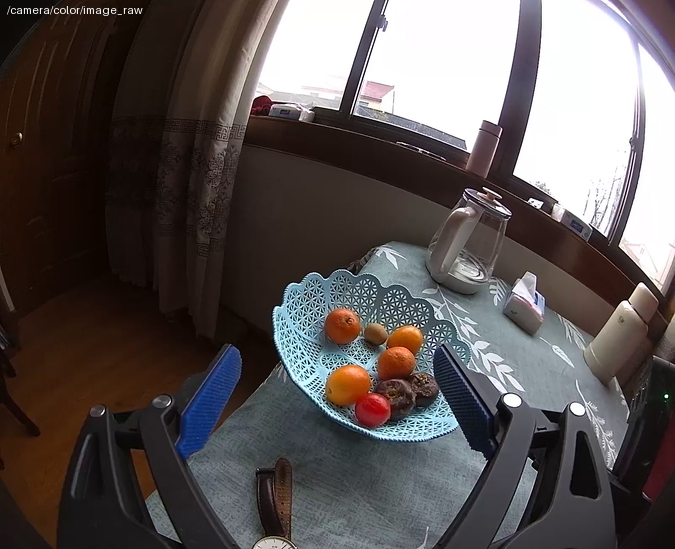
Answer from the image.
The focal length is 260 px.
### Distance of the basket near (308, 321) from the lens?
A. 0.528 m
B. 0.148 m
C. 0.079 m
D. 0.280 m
D

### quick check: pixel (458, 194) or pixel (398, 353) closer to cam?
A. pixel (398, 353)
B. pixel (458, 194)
A

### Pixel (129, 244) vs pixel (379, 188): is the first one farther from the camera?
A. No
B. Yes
B

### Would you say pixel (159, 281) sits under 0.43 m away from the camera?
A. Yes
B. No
B

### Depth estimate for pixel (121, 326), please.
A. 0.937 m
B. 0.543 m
A

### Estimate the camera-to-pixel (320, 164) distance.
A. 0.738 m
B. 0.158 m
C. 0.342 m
A

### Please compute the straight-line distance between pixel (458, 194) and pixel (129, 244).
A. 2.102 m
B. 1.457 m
B

